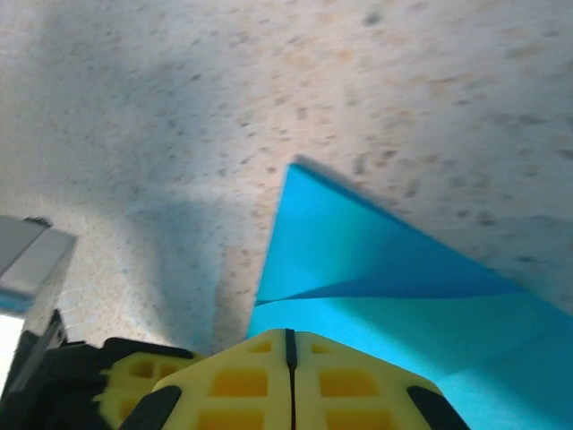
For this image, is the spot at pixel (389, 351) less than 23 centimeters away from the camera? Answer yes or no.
Yes
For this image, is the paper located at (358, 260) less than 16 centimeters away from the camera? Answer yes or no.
Yes
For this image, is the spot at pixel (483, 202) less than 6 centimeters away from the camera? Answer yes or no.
No
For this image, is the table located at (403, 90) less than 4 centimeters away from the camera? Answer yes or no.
No
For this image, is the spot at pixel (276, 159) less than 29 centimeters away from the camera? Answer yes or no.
Yes
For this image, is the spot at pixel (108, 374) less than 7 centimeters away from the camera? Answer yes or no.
No
